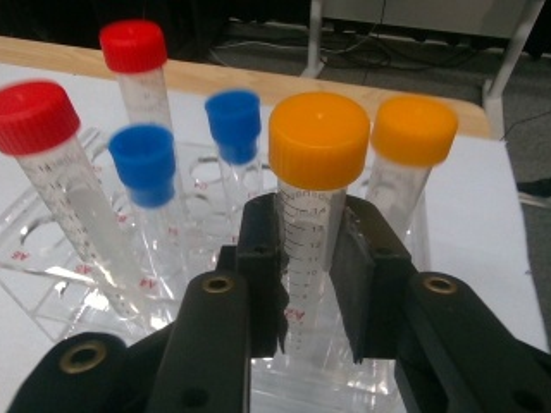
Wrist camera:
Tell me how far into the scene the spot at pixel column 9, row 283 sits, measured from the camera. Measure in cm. 20.3 cm
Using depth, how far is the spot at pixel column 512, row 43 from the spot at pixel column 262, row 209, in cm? 161.3 cm
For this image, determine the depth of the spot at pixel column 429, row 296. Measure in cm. 6.6 cm
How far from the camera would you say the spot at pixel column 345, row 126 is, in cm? 6.2 cm
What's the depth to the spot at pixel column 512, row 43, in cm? 133.6 cm
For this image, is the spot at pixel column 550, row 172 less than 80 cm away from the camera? no
